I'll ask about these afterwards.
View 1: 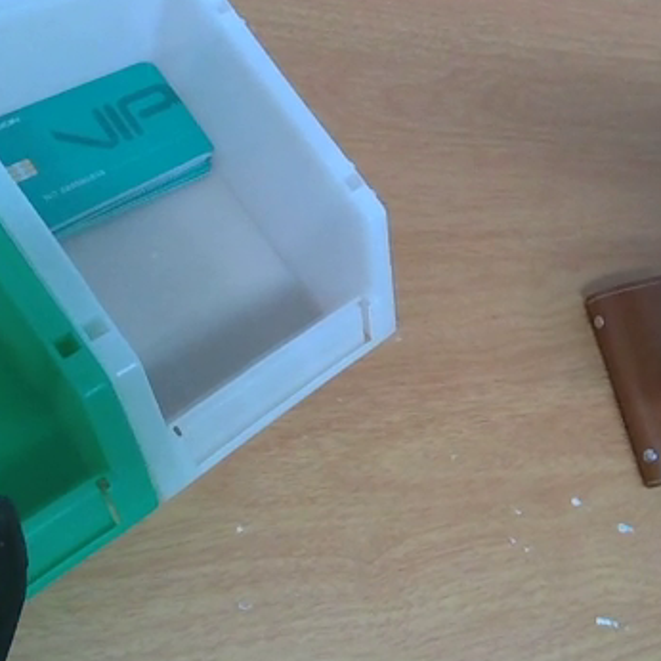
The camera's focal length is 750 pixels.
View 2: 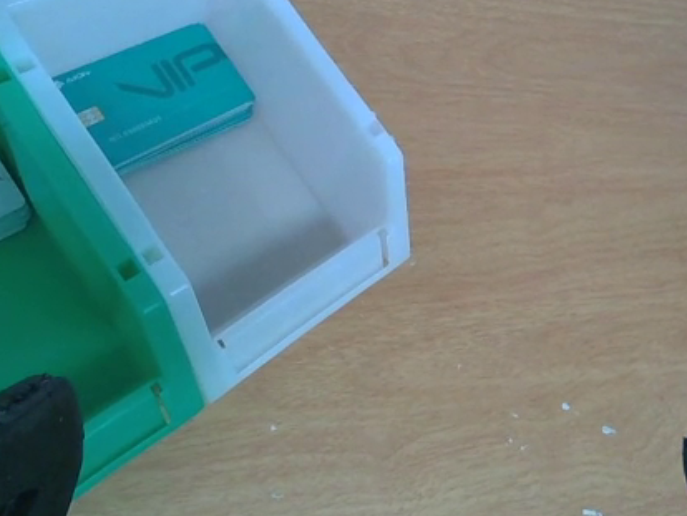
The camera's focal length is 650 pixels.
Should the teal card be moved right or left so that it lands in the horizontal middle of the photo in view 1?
Right.
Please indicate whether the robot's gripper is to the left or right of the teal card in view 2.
Right.
